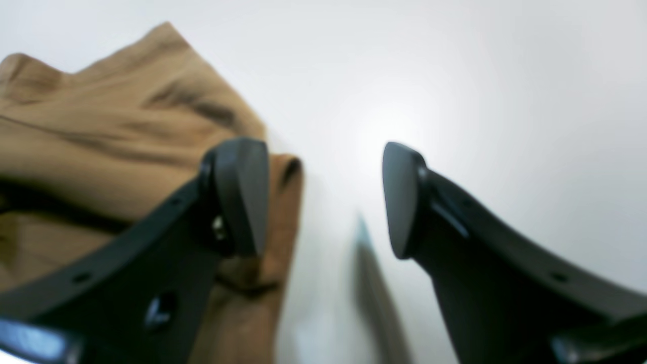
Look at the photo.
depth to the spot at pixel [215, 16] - 18.5 cm.
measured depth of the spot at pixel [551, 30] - 16.7 cm.
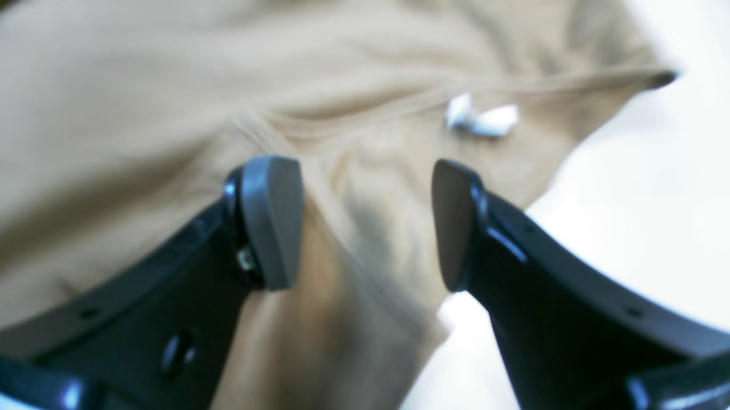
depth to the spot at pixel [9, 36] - 13.7 cm.
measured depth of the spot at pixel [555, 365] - 6.1 cm.
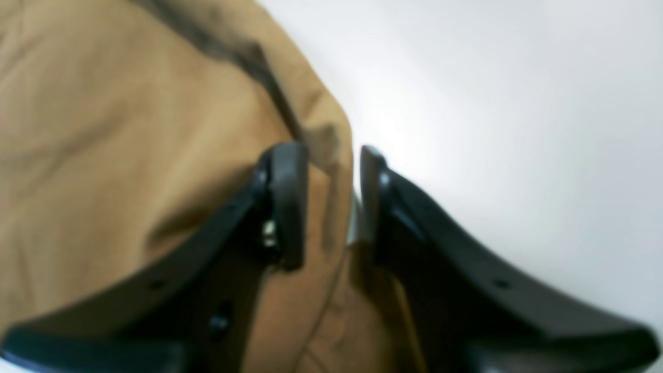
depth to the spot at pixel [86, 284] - 10.8 cm.
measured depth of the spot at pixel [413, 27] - 15.2 cm.
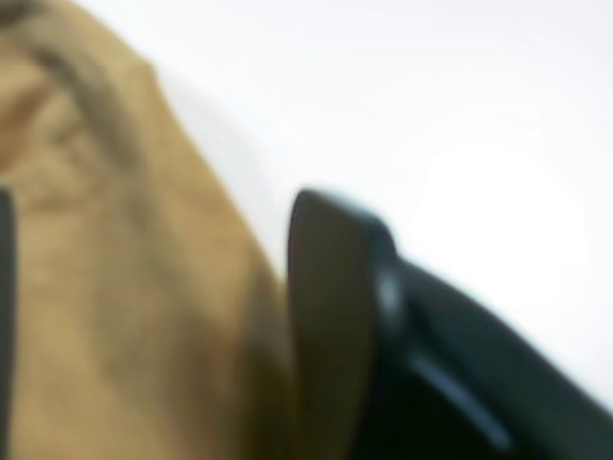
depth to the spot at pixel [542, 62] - 16.3 cm.
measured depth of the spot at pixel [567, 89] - 16.2 cm.
